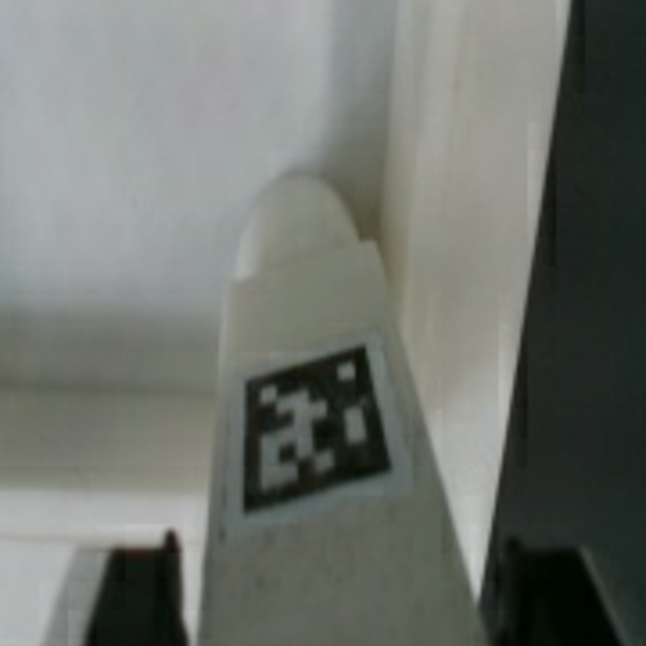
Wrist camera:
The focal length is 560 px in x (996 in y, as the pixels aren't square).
<question>Compute the depth of the point at (235, 439) in camera coordinates.</question>
<answer>approx. 8.4 cm</answer>
<question>Measure the straight-line distance from the point at (446, 349) to the point at (84, 436).</question>
<answer>approx. 8.4 cm</answer>
<question>The point at (500, 145) — depth?</question>
<answer>approx. 11.4 cm</answer>
<question>The point at (382, 87) — depth?</question>
<answer>approx. 13.5 cm</answer>
<question>depth from camera for the point at (113, 209)</question>
<answer>approx. 13.4 cm</answer>
<question>From the camera, how far is the point at (446, 349)?</question>
<answer>approx. 12.4 cm</answer>
<question>How far is it from the point at (382, 87) over to the point at (41, 446)?</question>
<answer>approx. 9.2 cm</answer>
